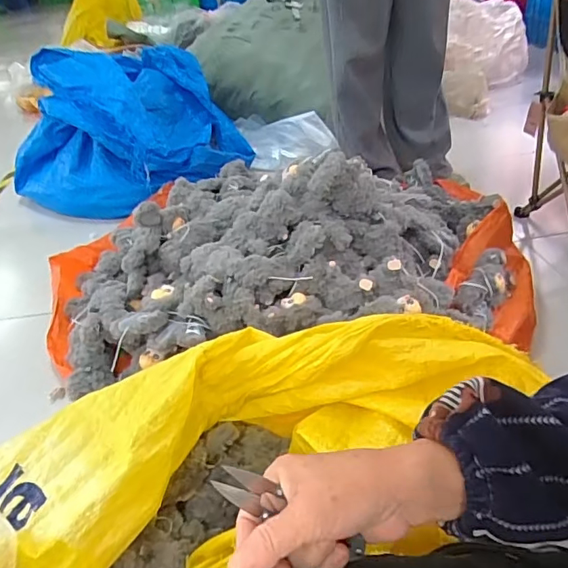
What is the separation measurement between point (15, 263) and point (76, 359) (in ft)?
2.871

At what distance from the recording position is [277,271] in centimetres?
95.4

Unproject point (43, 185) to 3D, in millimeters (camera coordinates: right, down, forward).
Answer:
(-866, -354, 1736)

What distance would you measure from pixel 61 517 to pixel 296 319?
0.512 m

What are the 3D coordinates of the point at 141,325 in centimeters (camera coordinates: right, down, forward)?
(-27.4, 7.9, 93.3)

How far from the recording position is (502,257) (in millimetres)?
1099

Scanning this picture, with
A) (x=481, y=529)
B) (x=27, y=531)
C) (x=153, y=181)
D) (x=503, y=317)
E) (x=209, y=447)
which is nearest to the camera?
(x=481, y=529)

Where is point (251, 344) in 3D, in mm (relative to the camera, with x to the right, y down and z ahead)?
(-44, 81, 653)

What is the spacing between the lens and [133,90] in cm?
161.1

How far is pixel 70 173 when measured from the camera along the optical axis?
1641mm

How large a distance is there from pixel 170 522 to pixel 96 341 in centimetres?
44.5

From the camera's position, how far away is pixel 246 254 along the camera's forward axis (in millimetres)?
1010

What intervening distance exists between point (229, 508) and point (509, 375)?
1.571 feet

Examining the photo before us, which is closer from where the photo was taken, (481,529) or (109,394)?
(481,529)

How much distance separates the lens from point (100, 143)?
5.161 feet

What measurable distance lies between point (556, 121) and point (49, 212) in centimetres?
163.0

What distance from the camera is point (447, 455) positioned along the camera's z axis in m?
0.293

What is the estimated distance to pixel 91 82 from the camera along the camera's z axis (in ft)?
5.095

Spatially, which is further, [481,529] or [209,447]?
[209,447]

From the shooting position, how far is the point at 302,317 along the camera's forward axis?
923mm

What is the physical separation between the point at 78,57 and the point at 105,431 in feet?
4.962

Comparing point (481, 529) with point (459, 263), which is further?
point (459, 263)

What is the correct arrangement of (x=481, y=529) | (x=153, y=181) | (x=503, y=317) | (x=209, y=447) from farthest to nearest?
(x=153, y=181) > (x=503, y=317) > (x=209, y=447) > (x=481, y=529)
